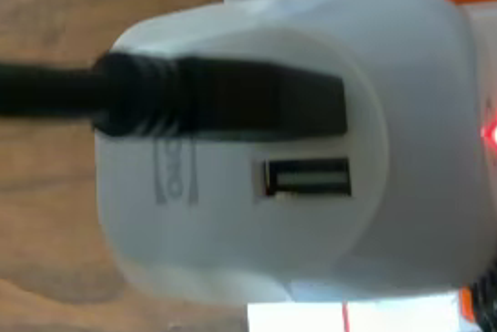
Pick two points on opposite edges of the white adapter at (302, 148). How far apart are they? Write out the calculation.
Real span ≈ 6.1 cm
Opposite edges: (97, 164), (479, 136)
Span in the image = √((479 − 97)² + (164 − 136)²) = 383 px
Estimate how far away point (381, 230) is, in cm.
7.8
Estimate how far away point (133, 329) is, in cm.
17.4
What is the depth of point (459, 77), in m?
0.078
